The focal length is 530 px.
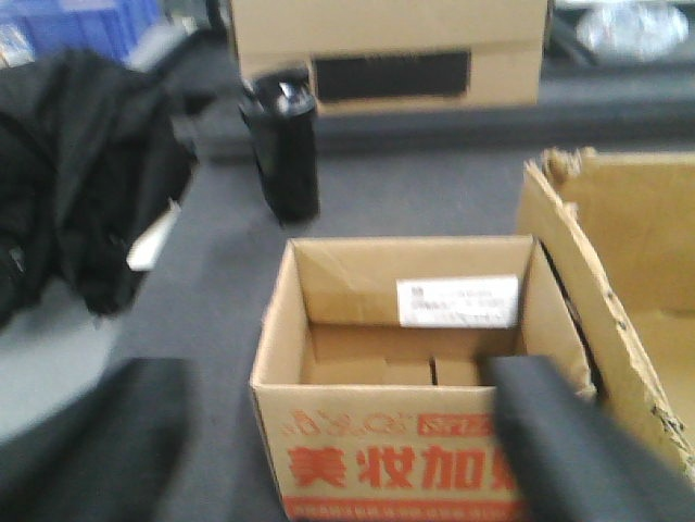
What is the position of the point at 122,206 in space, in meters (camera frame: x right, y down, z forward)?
(-0.407, -0.058, 1.034)

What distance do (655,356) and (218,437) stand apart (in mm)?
389

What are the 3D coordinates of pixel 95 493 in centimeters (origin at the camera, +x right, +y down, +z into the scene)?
(-3.0, 3.2, 6.8)

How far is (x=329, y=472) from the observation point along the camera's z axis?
0.35 meters

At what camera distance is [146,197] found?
3.196 ft

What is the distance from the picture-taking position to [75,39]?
128.5cm

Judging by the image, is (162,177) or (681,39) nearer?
(162,177)

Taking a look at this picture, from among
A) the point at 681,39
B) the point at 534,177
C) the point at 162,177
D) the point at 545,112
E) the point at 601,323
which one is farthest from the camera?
the point at 681,39

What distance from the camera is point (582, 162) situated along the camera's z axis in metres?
0.45

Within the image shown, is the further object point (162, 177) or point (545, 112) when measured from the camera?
point (162, 177)

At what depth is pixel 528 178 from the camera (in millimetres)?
444

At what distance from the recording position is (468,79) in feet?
2.74

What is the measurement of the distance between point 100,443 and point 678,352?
0.53 m

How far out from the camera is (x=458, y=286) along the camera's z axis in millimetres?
441

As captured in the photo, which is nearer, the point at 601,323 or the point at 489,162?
the point at 601,323

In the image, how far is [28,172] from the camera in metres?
1.04

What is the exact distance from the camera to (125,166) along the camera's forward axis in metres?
1.00

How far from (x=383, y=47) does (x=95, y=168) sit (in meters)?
0.56

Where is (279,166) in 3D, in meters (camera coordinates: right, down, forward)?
(-0.067, -0.084, 0.647)

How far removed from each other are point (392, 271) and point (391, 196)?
33.0 centimetres

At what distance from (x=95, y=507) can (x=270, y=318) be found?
293 mm

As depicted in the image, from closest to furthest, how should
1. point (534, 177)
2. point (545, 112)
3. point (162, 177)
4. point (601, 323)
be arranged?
point (601, 323), point (534, 177), point (545, 112), point (162, 177)

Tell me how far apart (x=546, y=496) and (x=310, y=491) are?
332 mm
